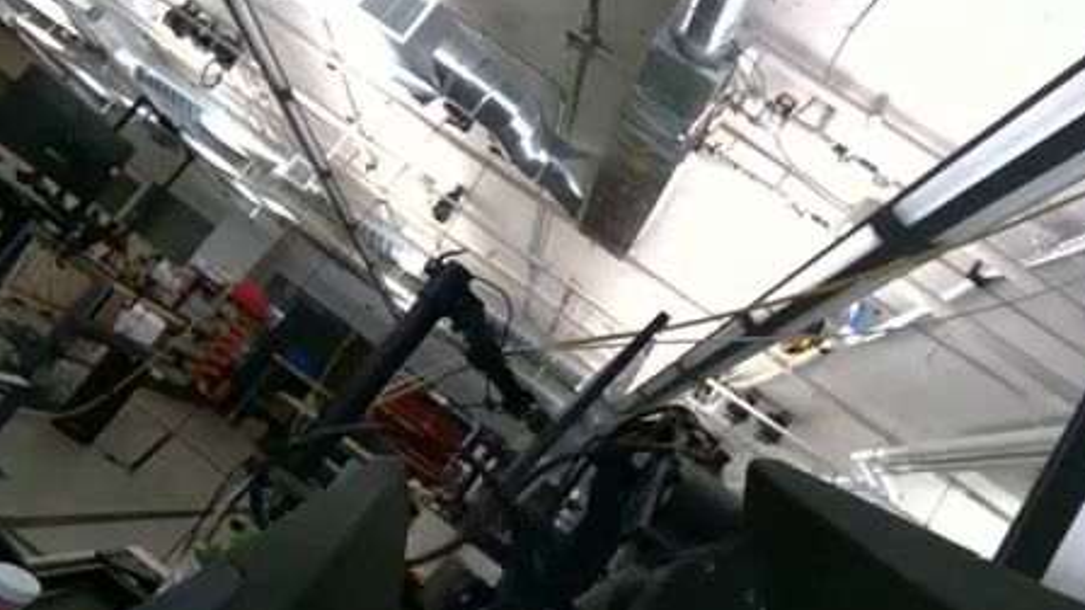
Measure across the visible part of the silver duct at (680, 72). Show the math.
Physical size: about 24.4 cm
Edges: (645, 55), (717, 91)
Apparent size = sqrt((717 - 645)^2 + (91 - 55)^2) = 80 px
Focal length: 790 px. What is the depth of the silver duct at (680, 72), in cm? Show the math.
Depth = focal length * physical size / apparent size = 790 * 24.4 / 80 = 240.9 cm
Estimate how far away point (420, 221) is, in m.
4.54
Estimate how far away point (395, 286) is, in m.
4.57
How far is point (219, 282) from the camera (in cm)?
429.9
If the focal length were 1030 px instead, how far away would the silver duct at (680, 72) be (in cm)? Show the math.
Depth = focal length * physical size / apparent size = 1030 * 24.4 / 80 = 314.1 cm
